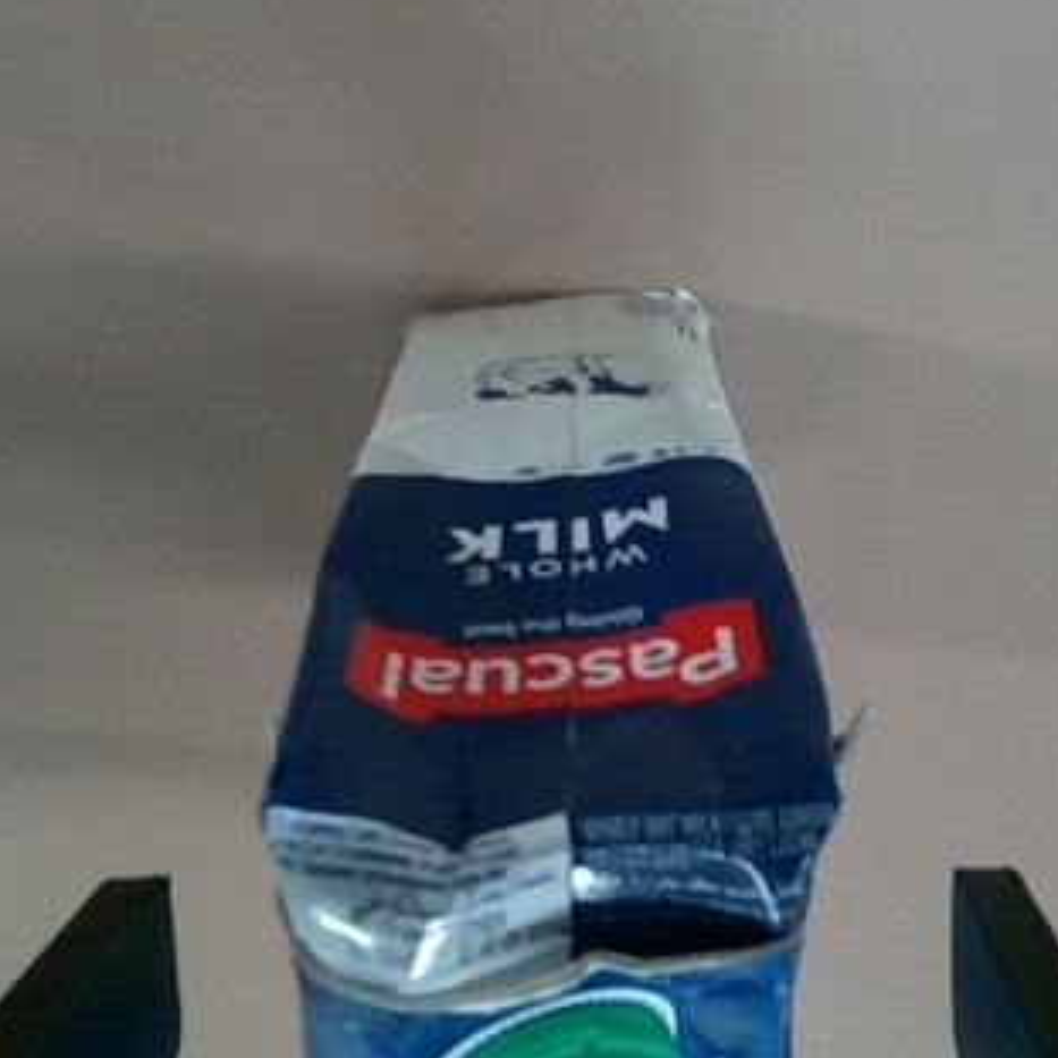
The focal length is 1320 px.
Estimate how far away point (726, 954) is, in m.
0.150
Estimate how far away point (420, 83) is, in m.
0.306
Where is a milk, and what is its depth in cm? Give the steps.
Pixel: (549, 753)
Endpoints: (264, 798), (828, 709)
Size in the image = √((828 − 264)² + (798 − 709)²) = 571 px
Actual size ≈ 6.7 cm
Depth = focal length × actual size ÷ size in the image = 1320 × 6.7 ÷ 571 = 15.5 cm
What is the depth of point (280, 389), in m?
0.336
